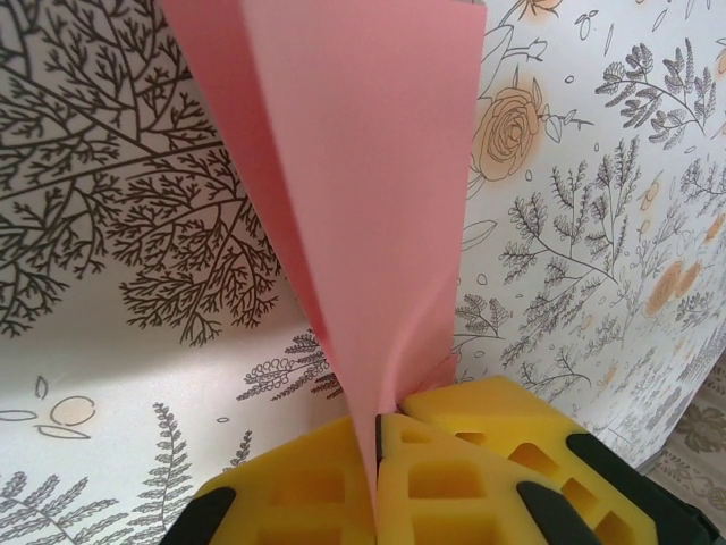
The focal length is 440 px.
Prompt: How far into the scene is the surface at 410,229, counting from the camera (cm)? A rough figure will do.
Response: 11

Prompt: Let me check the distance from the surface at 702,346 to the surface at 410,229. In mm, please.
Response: 480

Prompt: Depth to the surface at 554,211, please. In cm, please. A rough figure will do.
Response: 16

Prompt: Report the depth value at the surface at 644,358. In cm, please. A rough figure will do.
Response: 33

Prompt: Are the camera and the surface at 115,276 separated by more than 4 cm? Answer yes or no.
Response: Yes

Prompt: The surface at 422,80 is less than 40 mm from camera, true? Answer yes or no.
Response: No

